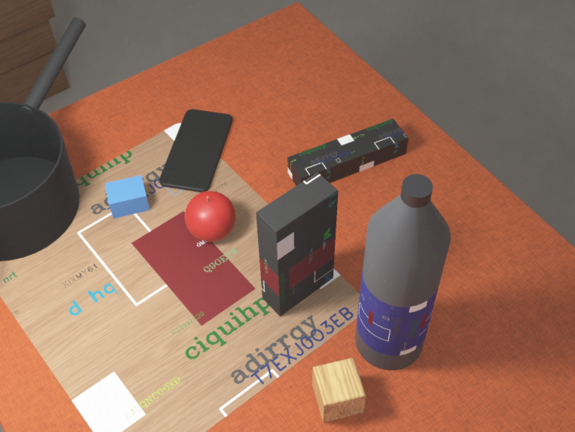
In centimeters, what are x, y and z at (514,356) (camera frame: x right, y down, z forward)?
(28.8, 17.8, 99.4)

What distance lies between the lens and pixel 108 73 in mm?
2431

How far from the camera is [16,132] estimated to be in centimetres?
116.3

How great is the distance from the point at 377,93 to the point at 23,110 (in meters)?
0.554

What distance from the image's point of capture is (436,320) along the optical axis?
1026 mm

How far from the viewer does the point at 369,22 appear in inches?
100.76

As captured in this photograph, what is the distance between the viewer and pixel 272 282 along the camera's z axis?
0.985 metres

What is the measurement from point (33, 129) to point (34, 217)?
0.552 ft

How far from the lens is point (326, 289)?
1057mm

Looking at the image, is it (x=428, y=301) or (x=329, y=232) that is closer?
(x=428, y=301)

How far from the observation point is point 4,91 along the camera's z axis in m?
2.241

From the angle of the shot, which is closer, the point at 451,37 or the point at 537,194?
the point at 537,194

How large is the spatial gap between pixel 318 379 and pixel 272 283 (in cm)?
13.6

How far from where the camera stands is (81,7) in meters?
2.628

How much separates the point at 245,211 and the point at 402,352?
12.86 inches

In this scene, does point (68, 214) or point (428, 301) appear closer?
point (428, 301)

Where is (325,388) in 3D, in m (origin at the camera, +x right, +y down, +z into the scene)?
(0.044, 0.202, 0.916)
